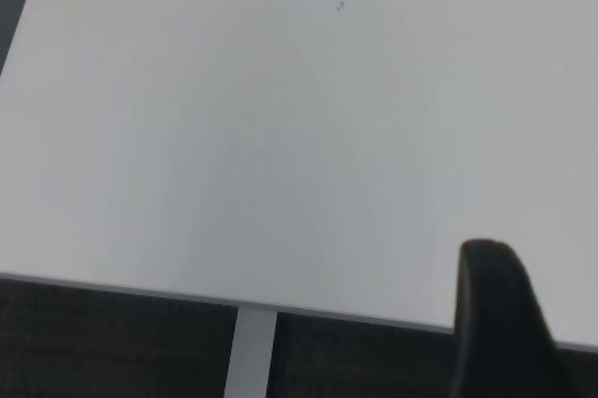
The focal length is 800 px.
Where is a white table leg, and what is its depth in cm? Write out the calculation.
Pixel: (248, 376)
Edges: (230, 362), (269, 367)
Apparent span = √((269 - 230)² + (367 - 362)²) = 39 px
Actual span ≈ 6.6 cm
Depth = focal length × actual span / apparent span = 800 × 6.6 / 39 = 135.4 cm
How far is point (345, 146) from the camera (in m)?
0.517
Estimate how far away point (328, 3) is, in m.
0.566
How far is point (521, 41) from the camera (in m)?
0.549
